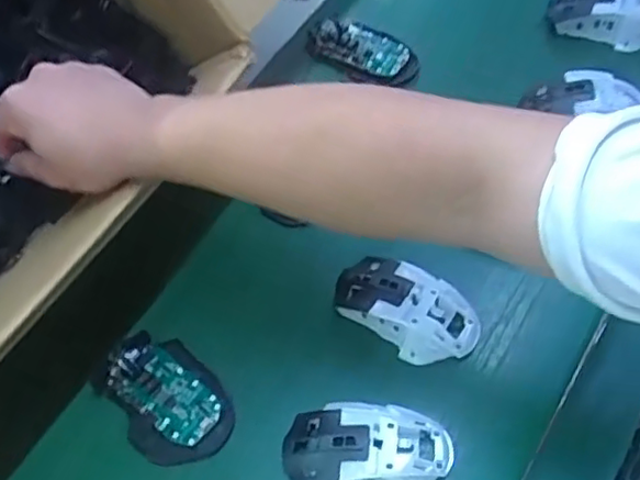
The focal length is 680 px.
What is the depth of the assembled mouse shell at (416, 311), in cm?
53.1
